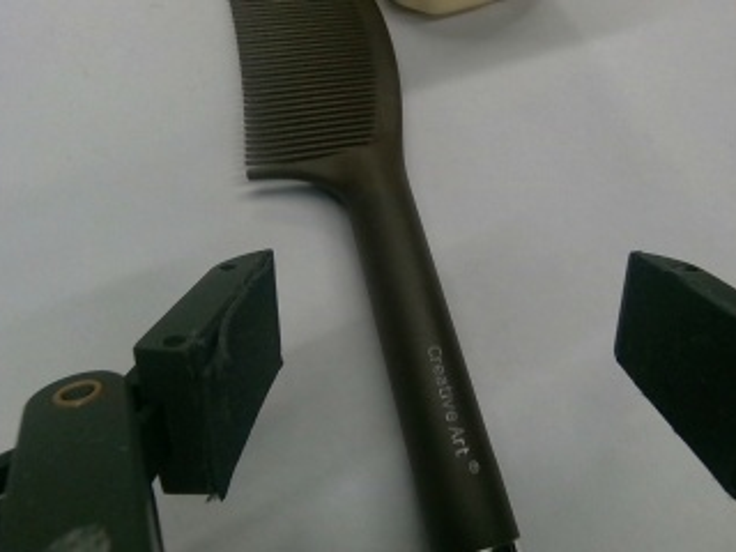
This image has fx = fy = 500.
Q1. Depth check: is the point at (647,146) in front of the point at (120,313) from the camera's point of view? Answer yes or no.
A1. no

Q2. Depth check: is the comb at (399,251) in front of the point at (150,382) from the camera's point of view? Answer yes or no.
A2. no

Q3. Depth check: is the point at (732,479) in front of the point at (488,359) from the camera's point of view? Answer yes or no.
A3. yes

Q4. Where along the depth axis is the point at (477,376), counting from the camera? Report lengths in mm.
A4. 135 millimetres

